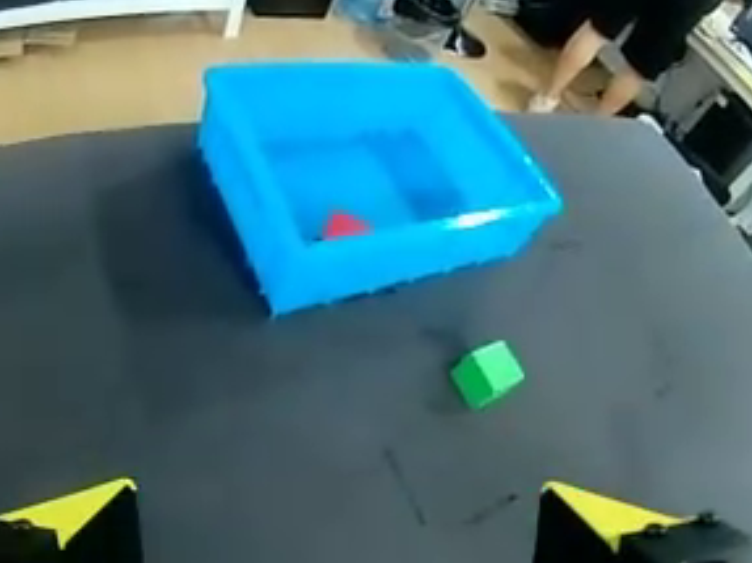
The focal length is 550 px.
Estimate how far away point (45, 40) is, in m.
1.43
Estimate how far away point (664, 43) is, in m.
1.52
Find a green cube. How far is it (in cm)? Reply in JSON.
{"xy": [488, 370], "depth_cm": 32.8}
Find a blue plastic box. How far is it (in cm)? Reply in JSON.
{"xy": [383, 145], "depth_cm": 46.2}
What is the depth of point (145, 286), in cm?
32.2
